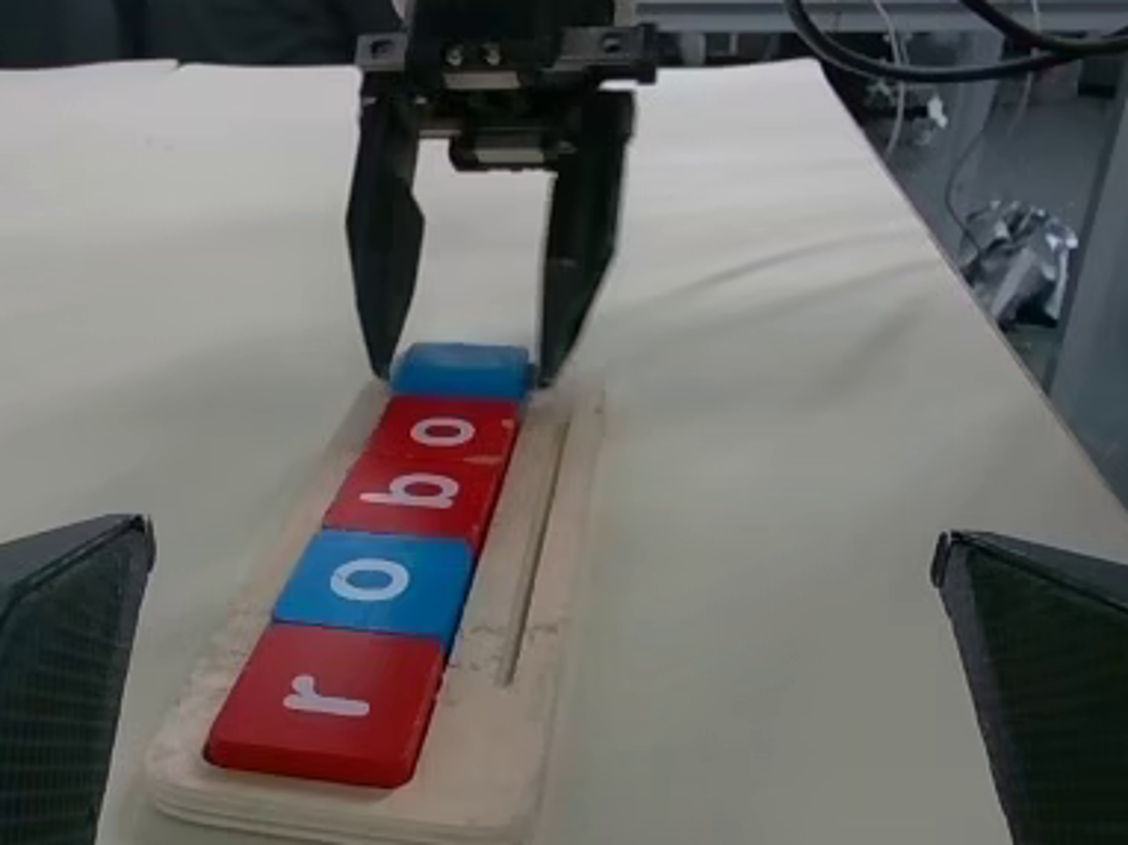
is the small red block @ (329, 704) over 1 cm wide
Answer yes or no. yes
